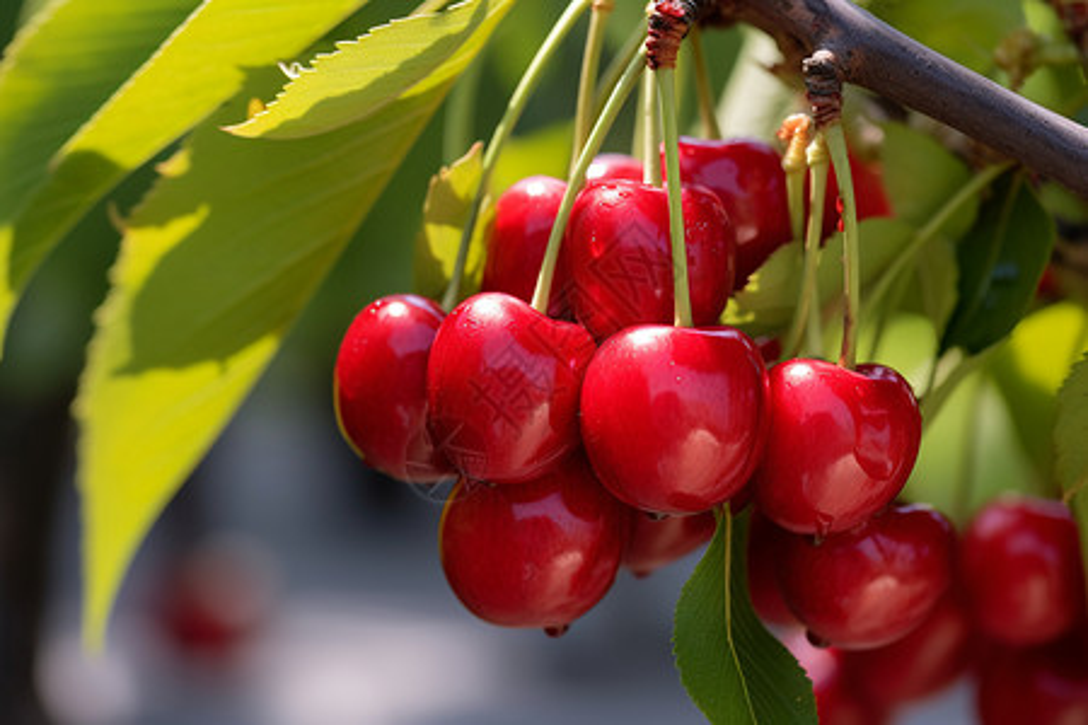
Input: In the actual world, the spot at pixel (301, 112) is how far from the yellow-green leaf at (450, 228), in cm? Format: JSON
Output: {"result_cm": 3.4}
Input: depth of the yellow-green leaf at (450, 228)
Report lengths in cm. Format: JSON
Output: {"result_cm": 27.8}
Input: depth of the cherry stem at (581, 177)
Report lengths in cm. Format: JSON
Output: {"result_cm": 26.2}
